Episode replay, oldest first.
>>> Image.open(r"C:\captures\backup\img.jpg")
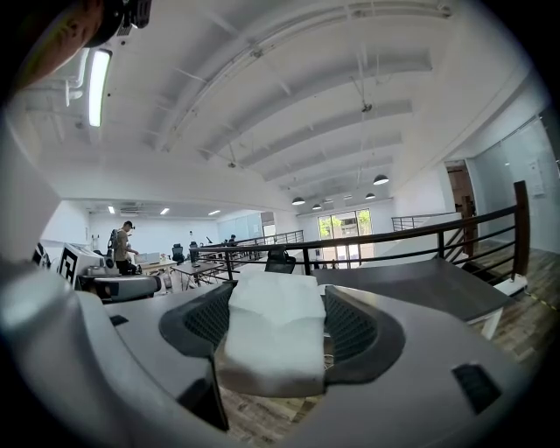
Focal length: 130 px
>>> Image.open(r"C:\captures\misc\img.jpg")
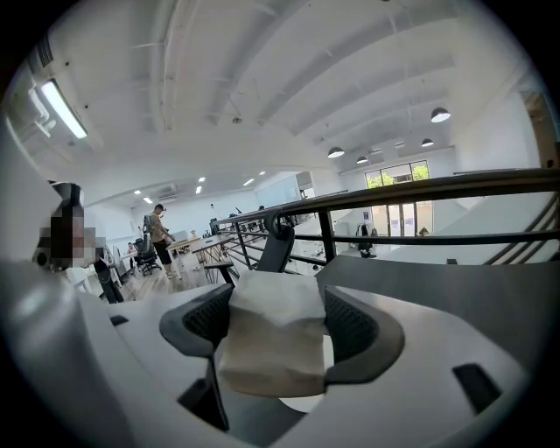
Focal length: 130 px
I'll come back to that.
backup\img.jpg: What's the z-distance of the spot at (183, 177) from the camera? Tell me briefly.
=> 3.02 m or so.
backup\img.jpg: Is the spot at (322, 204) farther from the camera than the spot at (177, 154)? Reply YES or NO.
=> YES
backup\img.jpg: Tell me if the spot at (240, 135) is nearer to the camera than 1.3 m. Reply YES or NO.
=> NO
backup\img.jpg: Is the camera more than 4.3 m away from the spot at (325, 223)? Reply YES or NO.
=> YES
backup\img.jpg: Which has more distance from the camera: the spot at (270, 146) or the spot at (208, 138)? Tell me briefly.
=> Looks like the spot at (270, 146).
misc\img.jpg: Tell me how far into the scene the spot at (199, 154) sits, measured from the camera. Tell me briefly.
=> I'd say 2.85 m.
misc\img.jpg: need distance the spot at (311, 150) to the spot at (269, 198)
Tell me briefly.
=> Close to 2.90 m.
